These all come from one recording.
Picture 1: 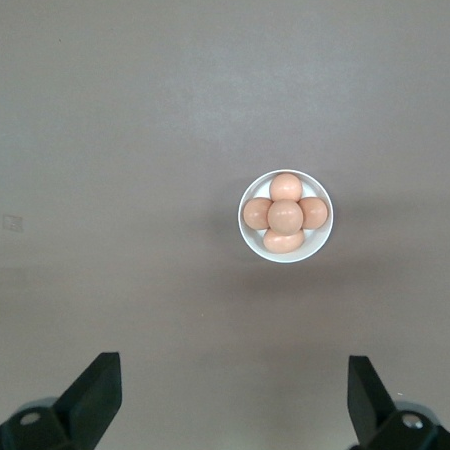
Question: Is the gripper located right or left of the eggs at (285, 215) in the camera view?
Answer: left

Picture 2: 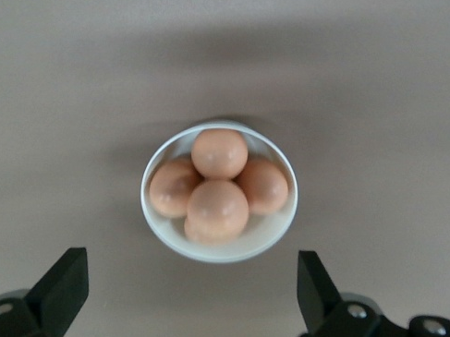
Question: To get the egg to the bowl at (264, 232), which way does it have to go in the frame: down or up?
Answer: down

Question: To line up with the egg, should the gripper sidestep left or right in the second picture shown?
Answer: right

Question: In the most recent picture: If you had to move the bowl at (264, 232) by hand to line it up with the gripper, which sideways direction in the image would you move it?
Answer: left

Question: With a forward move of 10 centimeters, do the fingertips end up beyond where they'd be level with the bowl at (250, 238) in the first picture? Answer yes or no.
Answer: no

